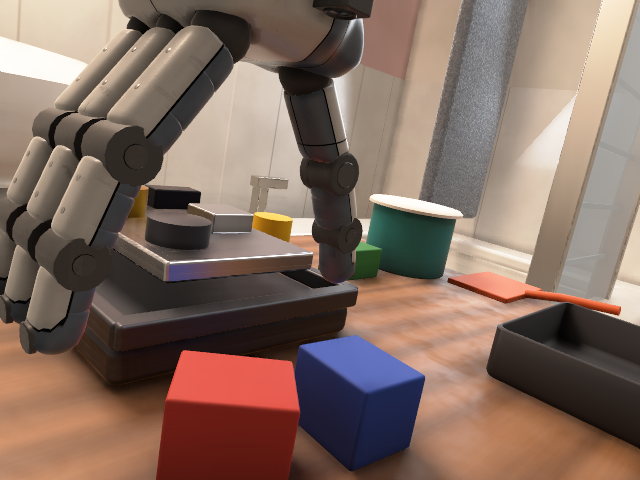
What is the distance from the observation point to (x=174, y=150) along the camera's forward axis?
183.3 cm

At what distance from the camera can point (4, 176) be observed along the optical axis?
2.122ft

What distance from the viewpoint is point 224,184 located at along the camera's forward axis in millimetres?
2031

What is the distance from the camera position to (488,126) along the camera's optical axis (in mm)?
2181

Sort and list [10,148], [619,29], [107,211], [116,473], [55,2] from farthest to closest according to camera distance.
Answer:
[55,2] → [619,29] → [10,148] → [116,473] → [107,211]

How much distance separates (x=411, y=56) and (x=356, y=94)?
0.459 metres

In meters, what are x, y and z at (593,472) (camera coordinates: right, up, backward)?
(0.169, -0.144, -0.304)

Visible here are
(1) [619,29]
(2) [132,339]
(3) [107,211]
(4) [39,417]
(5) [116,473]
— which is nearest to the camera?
(3) [107,211]

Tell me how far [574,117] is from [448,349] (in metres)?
0.897

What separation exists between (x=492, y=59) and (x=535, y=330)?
185.4 centimetres

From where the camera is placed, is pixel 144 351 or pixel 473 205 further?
pixel 473 205

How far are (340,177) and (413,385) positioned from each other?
12.8 centimetres

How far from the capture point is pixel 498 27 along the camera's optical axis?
2018 mm

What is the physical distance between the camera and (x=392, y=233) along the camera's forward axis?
0.694m

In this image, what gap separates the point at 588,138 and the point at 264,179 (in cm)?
91.4

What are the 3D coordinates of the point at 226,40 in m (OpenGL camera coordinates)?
(-0.029, 0.061, -0.151)

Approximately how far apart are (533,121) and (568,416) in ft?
6.932

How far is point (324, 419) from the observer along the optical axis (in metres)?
0.279

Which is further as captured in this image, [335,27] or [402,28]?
[402,28]

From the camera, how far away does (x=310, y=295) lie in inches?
15.77

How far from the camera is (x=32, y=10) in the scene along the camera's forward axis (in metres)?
1.406

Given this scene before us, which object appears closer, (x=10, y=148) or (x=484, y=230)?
(x=10, y=148)

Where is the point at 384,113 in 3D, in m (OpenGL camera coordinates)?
(0.346, 0.678, -2.638)
